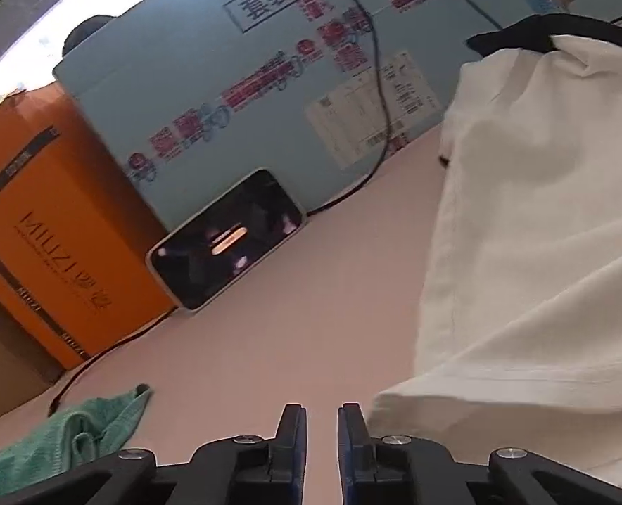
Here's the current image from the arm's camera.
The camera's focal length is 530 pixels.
<question>What's the depth of the point at (7, 237) in this frame? [millimetres] Return JSON.</question>
<answer>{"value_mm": 515}</answer>
<question>Which lies at a shorter distance from the camera: the point at (555, 264) or the point at (86, 72)? Return JSON.</question>
<answer>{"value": "point at (555, 264)"}</answer>
<question>What's the additional depth of the point at (334, 273) compared with the point at (564, 190)? [millimetres] Return JSON.</question>
<answer>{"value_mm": 112}</answer>
